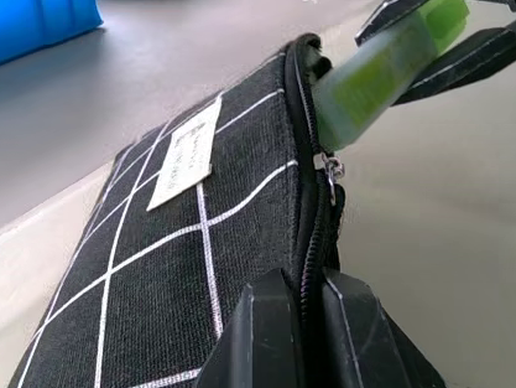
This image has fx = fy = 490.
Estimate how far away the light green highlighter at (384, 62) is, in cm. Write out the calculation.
Actual span ≈ 2.4 cm
Edge pixels: (365, 43), (408, 87)
Apparent span = √((408 - 365)² + (87 - 43)²) = 62 px
Distance from the camera = focal length × actual span / apparent span = 490 × 2.4 / 62 = 19.0 cm
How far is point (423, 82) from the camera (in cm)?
19.9
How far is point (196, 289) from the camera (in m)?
0.124
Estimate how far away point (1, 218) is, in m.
0.259
